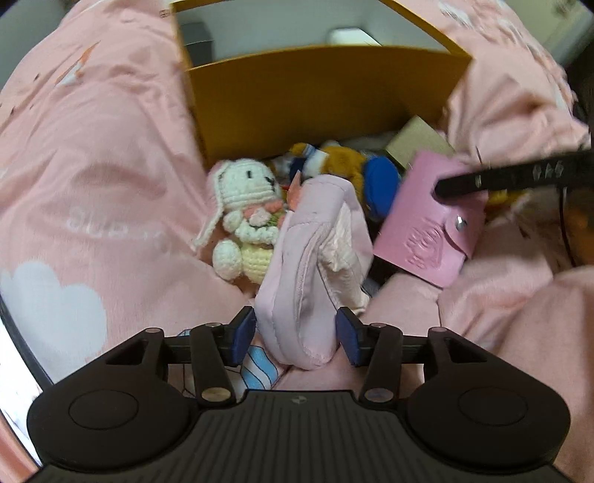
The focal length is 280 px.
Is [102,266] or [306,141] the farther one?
[306,141]

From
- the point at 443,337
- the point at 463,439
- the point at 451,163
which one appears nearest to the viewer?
the point at 463,439

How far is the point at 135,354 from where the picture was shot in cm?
7.6

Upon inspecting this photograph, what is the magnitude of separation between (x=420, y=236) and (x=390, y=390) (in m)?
0.13

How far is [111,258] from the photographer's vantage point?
0.12 metres

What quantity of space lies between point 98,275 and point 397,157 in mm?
259

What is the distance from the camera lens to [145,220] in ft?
0.52

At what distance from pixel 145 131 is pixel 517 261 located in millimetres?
294

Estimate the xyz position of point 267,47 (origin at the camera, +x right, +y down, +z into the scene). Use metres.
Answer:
(-0.042, -0.274, 0.296)

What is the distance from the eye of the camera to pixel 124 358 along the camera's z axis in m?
0.07

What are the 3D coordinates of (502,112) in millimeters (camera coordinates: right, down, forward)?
(235, -162, 223)

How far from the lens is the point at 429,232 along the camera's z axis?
0.562 ft

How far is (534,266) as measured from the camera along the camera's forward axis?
5.53 inches

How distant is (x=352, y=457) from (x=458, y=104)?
1.112 ft

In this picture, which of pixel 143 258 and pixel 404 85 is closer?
pixel 143 258

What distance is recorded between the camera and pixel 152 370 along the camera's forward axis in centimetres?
6.3

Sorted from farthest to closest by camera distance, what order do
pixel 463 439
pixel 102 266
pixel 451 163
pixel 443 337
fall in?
pixel 451 163 → pixel 102 266 → pixel 443 337 → pixel 463 439

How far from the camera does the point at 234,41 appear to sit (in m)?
0.27

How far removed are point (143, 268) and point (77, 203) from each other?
0.06 meters

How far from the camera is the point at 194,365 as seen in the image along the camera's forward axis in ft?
0.23

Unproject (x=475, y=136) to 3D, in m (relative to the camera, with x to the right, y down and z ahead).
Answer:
(0.190, -0.126, 0.236)

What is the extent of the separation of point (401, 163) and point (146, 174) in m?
0.22
